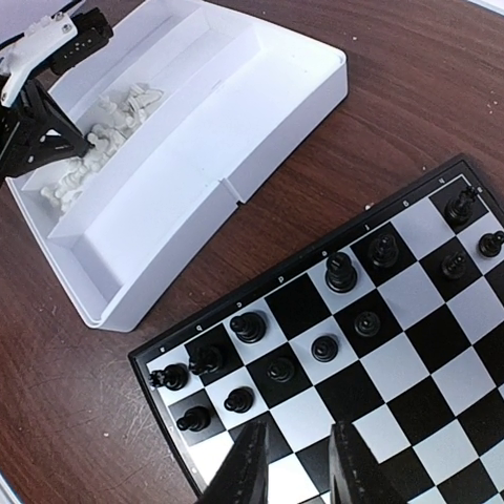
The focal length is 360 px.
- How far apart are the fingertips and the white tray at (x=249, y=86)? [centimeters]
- 28.6 cm
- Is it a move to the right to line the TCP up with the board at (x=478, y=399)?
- yes
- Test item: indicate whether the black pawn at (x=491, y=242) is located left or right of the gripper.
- right
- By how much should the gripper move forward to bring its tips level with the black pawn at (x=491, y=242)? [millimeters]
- 118 mm
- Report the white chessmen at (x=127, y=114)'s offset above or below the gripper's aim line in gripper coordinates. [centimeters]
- up 8.4 cm
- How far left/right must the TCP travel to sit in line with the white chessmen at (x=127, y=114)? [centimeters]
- left 16.1 cm
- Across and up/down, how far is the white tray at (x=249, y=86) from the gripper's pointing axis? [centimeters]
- left 4.1 cm, up 10.2 cm
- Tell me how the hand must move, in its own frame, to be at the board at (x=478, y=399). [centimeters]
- right 11.0 cm, down 6.9 cm, forward 6.9 cm
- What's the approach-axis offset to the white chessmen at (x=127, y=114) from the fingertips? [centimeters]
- 26.4 cm
